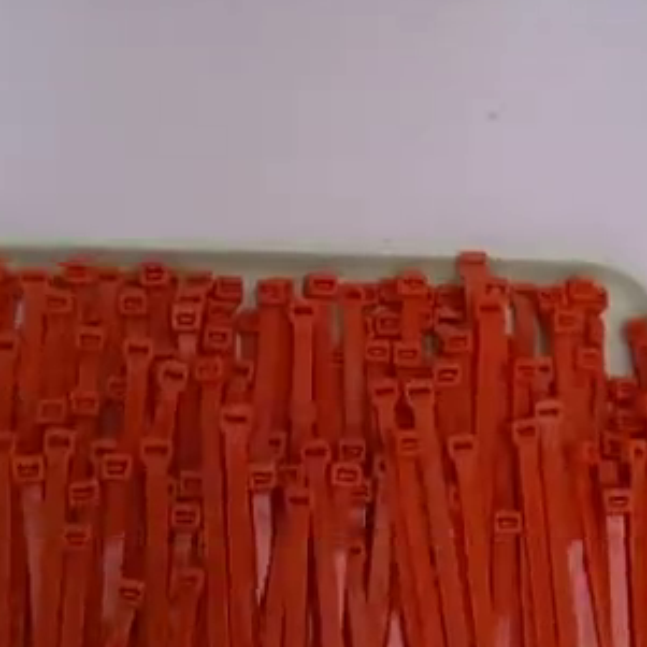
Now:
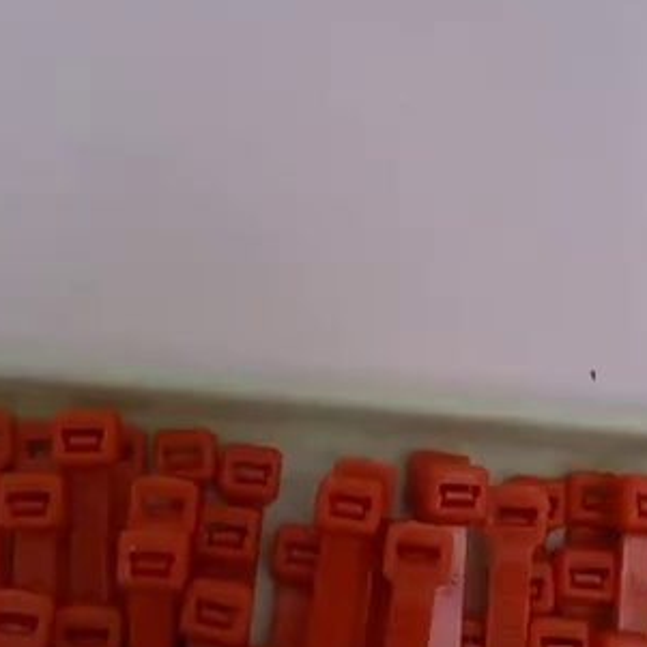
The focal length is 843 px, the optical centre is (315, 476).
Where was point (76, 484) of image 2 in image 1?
[151, 296]
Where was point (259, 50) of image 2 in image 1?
[215, 93]
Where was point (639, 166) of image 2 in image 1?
[409, 136]
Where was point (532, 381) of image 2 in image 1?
[361, 242]
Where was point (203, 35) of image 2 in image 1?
[186, 87]
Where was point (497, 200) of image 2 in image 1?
[339, 158]
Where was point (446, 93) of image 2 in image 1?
[310, 107]
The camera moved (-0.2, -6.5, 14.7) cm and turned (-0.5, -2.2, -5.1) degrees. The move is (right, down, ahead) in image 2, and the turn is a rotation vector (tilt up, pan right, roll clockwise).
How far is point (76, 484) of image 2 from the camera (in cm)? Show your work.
In image 1: (151, 296)
Lens distortion: small
Corrected for the turn = (151, 296) rotated by (0.5, 2.2, 5.1) degrees = (201, 277)
Shift in y = 277 - 484 = -207 px
Pixels from centre = 277 - 476 = -199 px
Depth = (focal length × move down - pixels from centre × move ahead) / shift = (843 × (-6.5) - (-199) × 14.7) / (-207) = (-5479.5 - (-2925.3)) / (-207) = -2554.2 / (-207) = 12.3 cm
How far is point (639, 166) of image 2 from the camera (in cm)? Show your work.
In image 1: (409, 136)
Lens distortion: small
Corrected for the turn = (409, 136) rotated by (0.5, 2.2, 5.1) degrees = (473, 137)
Shift in x = 473 - 639 = -166 px
Pixels from centre = 473 - 315 = 158 px
Depth = (focal length × move right - pixels from centre × move ahead) / shift = (843 × (-0.2) - 158 × 14.7) / (-166) = (-168.6 - 2322.6) / (-166) = -2491.2 / (-166) = 15.0 cm
